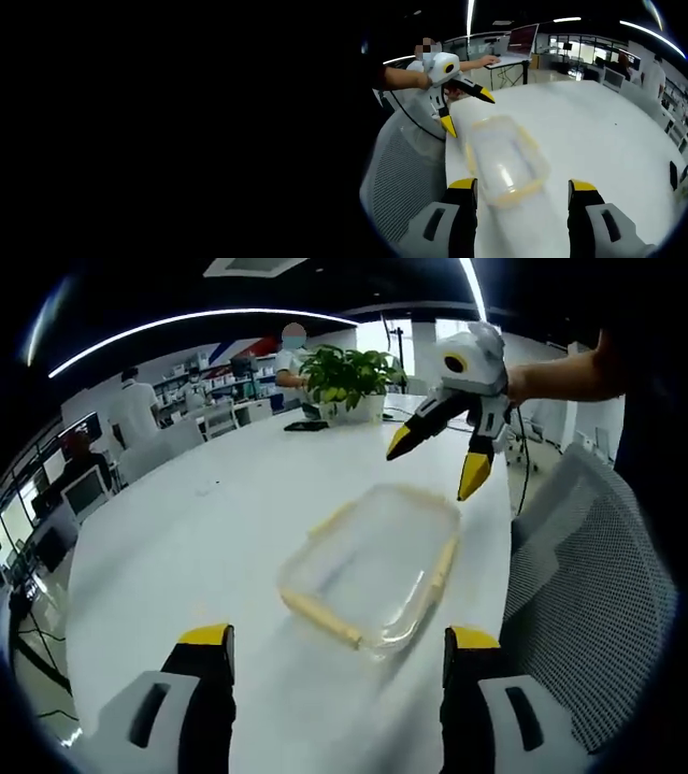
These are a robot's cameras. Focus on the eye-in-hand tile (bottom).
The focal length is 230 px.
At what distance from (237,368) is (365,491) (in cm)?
446.6

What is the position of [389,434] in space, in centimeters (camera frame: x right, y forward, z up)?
(15.3, 65.3, 27.4)

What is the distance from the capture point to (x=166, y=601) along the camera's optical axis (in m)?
0.216

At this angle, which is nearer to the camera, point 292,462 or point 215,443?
point 292,462

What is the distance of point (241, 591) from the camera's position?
23.3cm

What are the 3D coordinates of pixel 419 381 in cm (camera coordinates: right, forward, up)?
(118.6, 275.1, 212.5)

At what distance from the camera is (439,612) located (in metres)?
0.195

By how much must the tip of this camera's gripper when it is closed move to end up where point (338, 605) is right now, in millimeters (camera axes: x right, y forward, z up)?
(0, 90, -29)

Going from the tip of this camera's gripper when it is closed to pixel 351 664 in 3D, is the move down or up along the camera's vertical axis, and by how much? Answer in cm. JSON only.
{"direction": "down", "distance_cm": 6.7}

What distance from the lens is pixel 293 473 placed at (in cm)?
46.8

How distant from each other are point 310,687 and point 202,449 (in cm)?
95.3

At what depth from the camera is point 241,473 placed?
1.655 feet

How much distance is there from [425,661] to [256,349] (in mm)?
6743

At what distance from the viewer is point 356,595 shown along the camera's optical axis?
0.222 m

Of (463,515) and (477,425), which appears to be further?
(463,515)

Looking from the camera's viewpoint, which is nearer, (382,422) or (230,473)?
(230,473)

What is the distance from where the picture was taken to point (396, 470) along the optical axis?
44.5cm

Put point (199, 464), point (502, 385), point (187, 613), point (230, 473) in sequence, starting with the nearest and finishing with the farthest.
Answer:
point (502, 385) → point (187, 613) → point (230, 473) → point (199, 464)

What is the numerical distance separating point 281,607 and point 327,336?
710.3 cm

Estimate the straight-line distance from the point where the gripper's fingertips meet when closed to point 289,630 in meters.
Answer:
0.096

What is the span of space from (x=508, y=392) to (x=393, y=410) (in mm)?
913

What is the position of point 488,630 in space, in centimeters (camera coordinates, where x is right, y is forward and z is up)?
(14.4, 16.8, -10.3)

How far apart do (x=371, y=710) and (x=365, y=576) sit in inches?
5.56

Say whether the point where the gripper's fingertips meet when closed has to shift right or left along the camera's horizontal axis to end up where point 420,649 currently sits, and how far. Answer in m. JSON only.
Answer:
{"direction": "right", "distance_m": 0.073}

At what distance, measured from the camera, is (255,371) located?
344.7 centimetres

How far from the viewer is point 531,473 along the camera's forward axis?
2.017m

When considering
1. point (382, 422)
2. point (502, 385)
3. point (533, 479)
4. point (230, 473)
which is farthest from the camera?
point (533, 479)
